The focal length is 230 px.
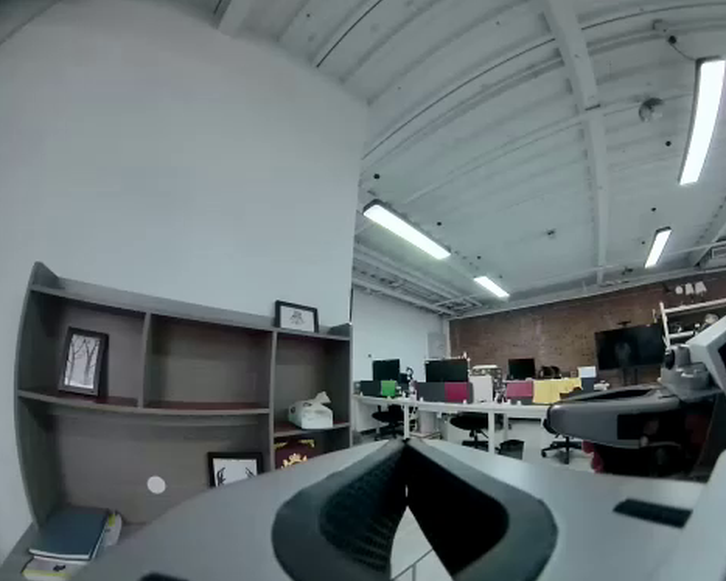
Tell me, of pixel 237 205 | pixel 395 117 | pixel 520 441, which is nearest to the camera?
pixel 237 205

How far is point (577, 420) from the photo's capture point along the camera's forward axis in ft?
0.374

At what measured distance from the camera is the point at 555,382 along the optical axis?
1.549 meters

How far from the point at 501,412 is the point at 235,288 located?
2.257 m

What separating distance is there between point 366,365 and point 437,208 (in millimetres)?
2805

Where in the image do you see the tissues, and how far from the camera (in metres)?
(310,414), 0.597 metres

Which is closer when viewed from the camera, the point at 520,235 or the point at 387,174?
the point at 387,174

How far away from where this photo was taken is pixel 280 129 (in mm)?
939

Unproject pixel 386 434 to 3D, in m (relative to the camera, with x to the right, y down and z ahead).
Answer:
(0.328, 2.323, 3.360)

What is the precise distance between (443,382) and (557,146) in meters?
2.658

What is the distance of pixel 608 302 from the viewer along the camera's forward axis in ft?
10.197

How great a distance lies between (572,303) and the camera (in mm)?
3614

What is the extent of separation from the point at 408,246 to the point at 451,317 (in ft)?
9.423

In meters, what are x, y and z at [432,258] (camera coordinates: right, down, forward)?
(1.057, -0.503, 3.482)

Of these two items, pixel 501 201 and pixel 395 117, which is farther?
pixel 501 201

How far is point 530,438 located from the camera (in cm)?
248.5

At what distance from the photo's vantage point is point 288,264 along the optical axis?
829 millimetres

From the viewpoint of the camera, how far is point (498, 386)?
212.1 cm
